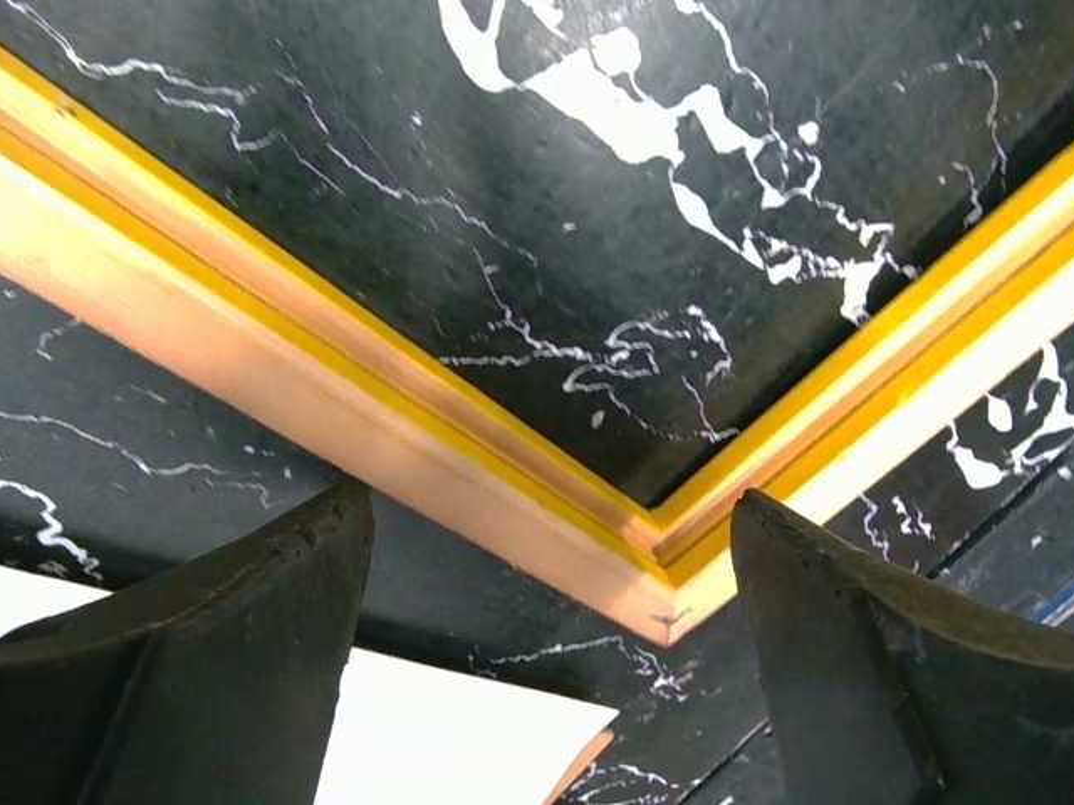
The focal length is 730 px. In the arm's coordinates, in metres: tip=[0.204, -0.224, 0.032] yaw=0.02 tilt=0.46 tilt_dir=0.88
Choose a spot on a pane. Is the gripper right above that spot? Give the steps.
Pane: pixel (625, 188)
Going straight down, the gripper lands at: (547, 491)
Offset right in the image ≈ 0.019 m
Offset up in the image ≈ 0.058 m
Image right, in the arm's axes = (cos(yaw), sin(yaw)) = (cos(0.02), sin(0.02)) = (1.000, 0.020)
Image up, in the arm's axes = (-sin(yaw), cos(yaw)) = (-0.020, 1.000)
Move = offset right * image right + offset up * image up = 0.019 * (1.000, 0.020) + 0.058 * (-0.020, 1.000) = (0.018, 0.058) m
Target = tip + move = (0.204, -0.224) + (0.018, 0.058) = (0.222, -0.166) m
Length of the move = sqrt(0.018^2 + 0.058^2) = 0.061 m
Lined up (within 0.02 m)? 0.061 >= 0.02, so no
